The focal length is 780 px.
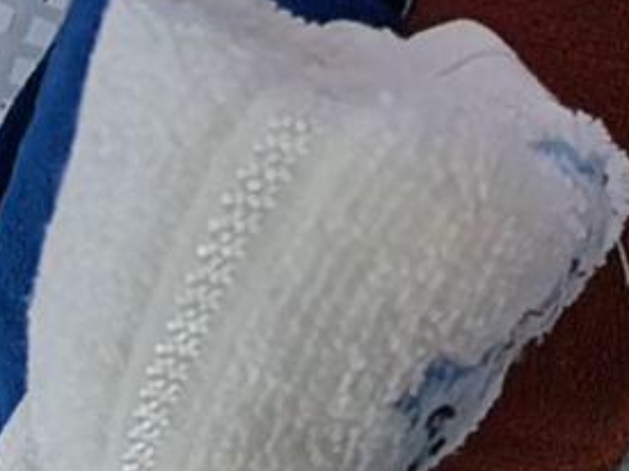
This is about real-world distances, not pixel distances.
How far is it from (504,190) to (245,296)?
25 mm

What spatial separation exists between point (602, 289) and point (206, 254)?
0.250 feet

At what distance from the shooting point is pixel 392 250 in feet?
0.22

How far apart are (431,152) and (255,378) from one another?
2.5cm

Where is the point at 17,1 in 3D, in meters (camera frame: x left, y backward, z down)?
(0.067, -0.161, -0.052)

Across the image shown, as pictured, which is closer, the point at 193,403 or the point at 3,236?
the point at 193,403

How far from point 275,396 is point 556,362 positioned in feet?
0.23

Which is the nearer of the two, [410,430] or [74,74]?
[410,430]

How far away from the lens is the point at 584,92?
0.12 metres

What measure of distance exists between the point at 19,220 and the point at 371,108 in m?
0.11

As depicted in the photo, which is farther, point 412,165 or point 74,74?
point 74,74

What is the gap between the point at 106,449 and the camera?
7.4 cm

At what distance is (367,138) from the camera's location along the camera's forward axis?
0.07m

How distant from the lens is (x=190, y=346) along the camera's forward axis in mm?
70

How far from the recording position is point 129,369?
0.07 metres

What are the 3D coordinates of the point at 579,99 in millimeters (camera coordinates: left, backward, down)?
(-44, -123, -22)

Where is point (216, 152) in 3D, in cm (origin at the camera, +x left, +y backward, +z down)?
(0.9, -7.1, -0.8)

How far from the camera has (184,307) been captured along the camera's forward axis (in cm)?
7.1

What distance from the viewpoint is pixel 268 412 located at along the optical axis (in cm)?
6.7

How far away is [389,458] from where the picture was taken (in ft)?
0.23
